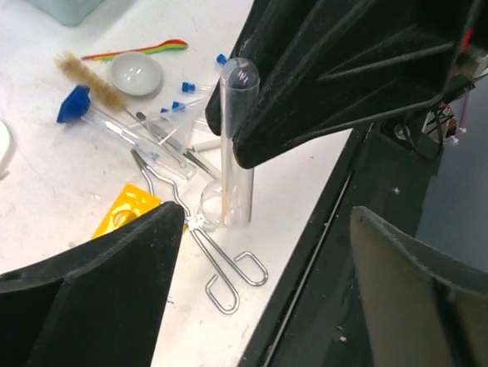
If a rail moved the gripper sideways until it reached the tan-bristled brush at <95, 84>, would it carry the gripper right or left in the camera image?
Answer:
left
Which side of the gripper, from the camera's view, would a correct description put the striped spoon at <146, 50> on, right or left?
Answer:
left
